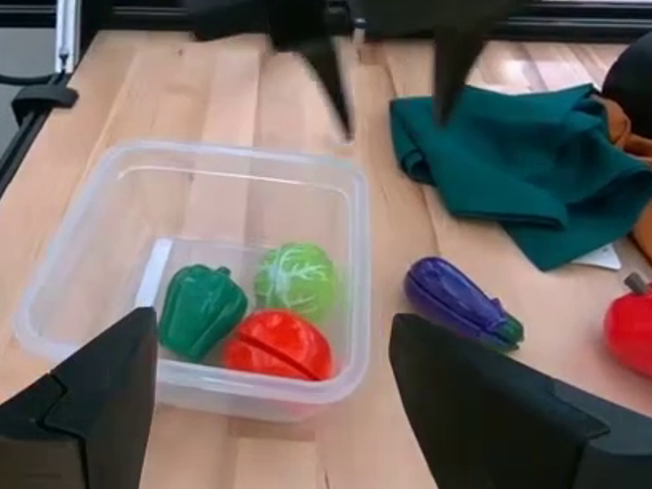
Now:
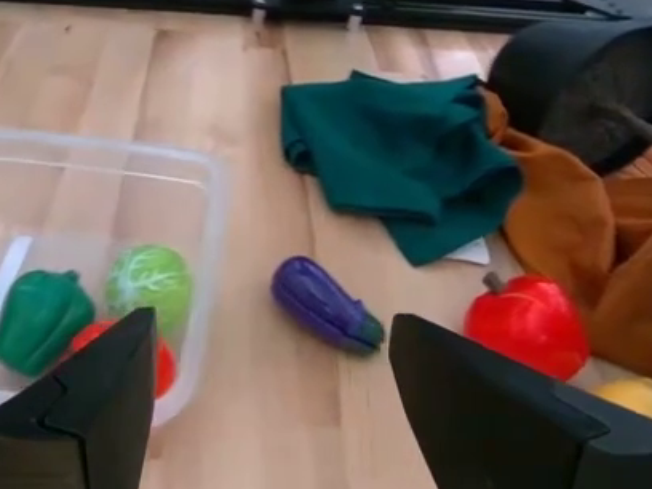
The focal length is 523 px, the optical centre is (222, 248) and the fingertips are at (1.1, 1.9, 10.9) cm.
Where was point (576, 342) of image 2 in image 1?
out of view
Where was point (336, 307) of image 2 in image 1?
[474, 305]
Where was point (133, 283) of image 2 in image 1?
[286, 274]
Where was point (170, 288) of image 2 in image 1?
[321, 279]
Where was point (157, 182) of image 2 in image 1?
[294, 186]
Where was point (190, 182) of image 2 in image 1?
[325, 187]
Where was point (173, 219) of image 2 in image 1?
[303, 221]
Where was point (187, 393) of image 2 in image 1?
[354, 377]
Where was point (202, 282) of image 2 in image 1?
[345, 276]
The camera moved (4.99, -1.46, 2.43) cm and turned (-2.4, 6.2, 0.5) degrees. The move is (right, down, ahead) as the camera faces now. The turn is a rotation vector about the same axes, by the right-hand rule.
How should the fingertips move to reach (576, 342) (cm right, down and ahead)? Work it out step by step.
In image 1: out of view, so can't triangulate
Estimated depth ≈ 27.6 cm
Right of the camera ≈ 19.0 cm
Down from the camera ≈ 5.1 cm
Offset = (right, down, depth) − fingertips = (19.0, 5.1, 27.6) − (1.1, 1.9, 10.9) = (17.9, 3.2, 16.7) cm
Would the fingertips close on that exact spot? no
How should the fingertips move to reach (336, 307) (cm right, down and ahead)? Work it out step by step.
In image 1: (474, 305)
Lens distortion: small
Corrected for the turn = (474, 305) rotated by (2.4, -6.2, -0.5) degrees = (407, 279)
Disparity in x = 407 − 336 = 71 px
Pixels from centre = 407 − 222 = 185 px
Depth = (focal length × move right − pixels from centre × move ahead) / disparity = (523 × 4.99 − 185 × 2.43) / 71 = (2609.77 − 449.55) / 71 = 2160.22 / 71 = 30.4 cm
Right of the camera = (x − centre x) × depth / focal length = (336 − 222) × 30.4 / 523 = 6.6 cm
Down from the camera = (y − centre y) × depth / focal length = (307 − 248) × 30.4 / 523 = 3.4 cm
Offset = (right, down, depth) − fingertips = (6.6, 3.4, 30.4) − (1.1, 1.9, 10.9) = (5.5, 1.5, 19.5) cm
Would the fingertips close on that exact spot? no
